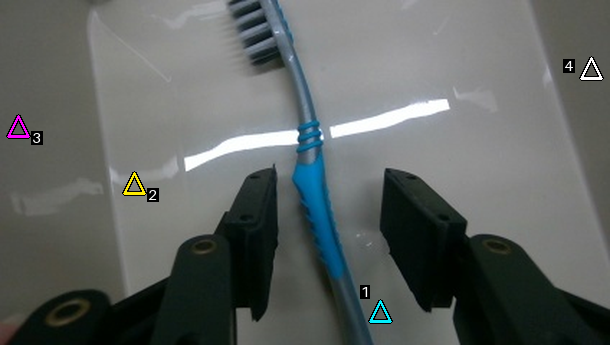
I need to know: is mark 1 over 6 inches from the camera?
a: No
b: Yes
a
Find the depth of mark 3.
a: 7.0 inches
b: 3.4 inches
b
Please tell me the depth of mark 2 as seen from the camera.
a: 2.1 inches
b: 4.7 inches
b
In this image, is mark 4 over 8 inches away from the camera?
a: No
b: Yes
a
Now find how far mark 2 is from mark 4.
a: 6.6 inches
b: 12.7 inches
a
